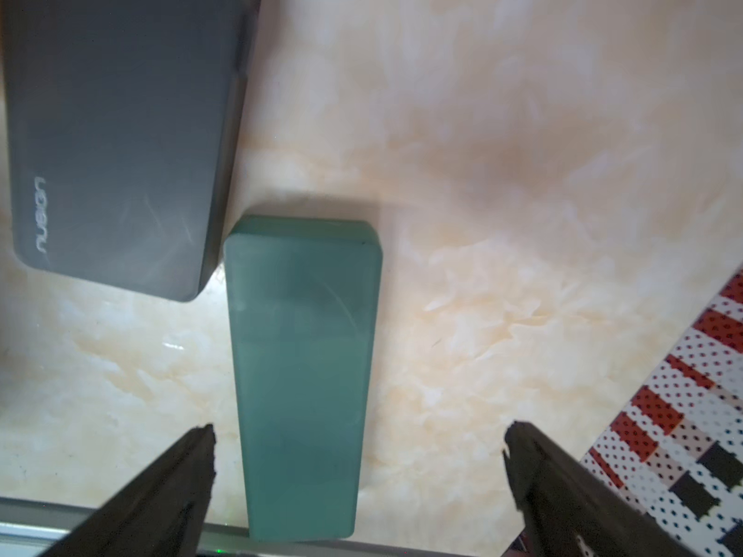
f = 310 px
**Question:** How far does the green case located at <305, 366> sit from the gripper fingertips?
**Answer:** roughly 64 mm

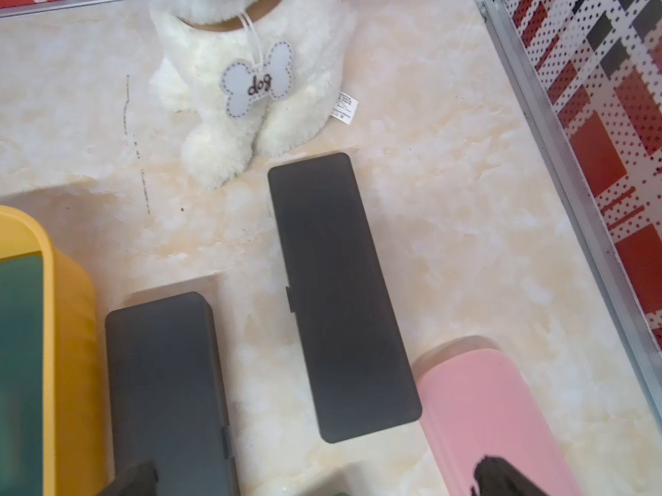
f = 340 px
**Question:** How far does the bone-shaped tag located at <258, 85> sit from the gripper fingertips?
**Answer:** roughly 223 mm

